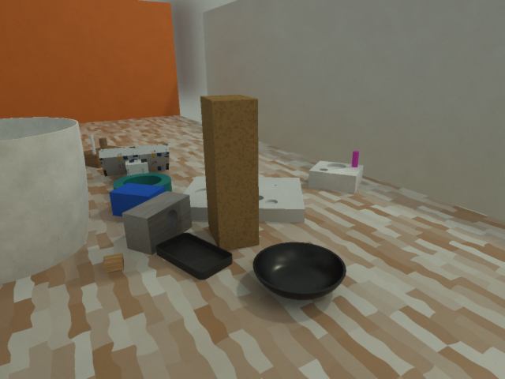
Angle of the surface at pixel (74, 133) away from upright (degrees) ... 0
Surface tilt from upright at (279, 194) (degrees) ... 90
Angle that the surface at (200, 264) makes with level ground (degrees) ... 0
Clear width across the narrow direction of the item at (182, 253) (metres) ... 0.054
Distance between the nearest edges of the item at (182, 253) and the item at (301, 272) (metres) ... 0.042
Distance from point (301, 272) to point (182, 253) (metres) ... 0.164
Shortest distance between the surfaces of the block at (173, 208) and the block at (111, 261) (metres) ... 0.028
